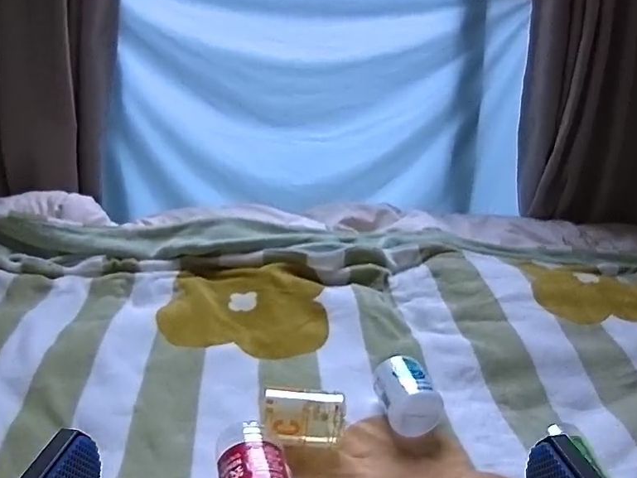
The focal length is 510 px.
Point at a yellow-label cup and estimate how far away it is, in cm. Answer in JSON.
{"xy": [303, 416], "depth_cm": 52.0}
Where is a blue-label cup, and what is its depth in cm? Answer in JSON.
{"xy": [406, 395], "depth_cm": 54.4}
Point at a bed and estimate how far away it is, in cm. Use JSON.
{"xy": [67, 362], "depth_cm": 62.3}
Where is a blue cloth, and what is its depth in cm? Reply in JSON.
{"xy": [307, 97], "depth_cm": 116.4}
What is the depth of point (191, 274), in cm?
85.4
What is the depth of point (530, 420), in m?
0.59
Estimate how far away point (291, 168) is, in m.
1.20
